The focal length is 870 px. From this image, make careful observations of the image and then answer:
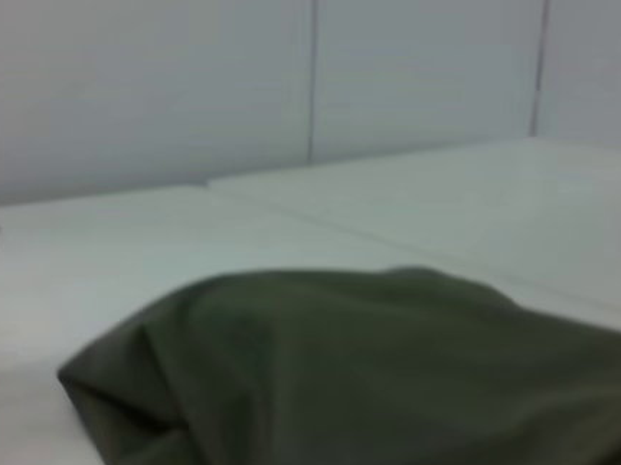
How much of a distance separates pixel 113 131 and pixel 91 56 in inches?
3.22

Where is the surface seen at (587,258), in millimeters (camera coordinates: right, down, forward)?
(213, 20, 681)

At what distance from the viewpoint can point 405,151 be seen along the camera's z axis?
1.18 metres

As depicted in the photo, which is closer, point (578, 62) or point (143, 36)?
point (143, 36)

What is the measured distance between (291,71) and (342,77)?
0.255 feet

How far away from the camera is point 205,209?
0.83m

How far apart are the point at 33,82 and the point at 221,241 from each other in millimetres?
291

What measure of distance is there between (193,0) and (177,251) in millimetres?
369

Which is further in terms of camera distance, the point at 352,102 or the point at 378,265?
the point at 352,102

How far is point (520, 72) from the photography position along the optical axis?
1.27 m

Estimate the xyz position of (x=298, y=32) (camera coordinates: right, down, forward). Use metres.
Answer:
(-0.014, -0.239, 1.033)

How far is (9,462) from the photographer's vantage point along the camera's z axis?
37.0cm

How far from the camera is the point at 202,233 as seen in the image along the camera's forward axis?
2.443 feet

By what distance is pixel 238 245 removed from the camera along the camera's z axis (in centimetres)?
71.1

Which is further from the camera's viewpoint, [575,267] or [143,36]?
[143,36]

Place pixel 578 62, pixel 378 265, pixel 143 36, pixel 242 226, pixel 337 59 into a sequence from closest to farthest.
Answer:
pixel 378 265, pixel 242 226, pixel 143 36, pixel 337 59, pixel 578 62

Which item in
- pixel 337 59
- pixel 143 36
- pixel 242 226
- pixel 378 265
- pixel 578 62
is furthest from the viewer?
pixel 578 62

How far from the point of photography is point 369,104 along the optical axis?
112.5 centimetres

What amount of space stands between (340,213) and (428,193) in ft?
0.46

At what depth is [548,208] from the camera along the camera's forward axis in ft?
2.82

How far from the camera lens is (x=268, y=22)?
39.56 inches

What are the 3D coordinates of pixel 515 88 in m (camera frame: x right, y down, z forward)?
(0.297, -0.210, 1.275)

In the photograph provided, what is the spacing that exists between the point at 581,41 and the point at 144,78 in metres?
0.63
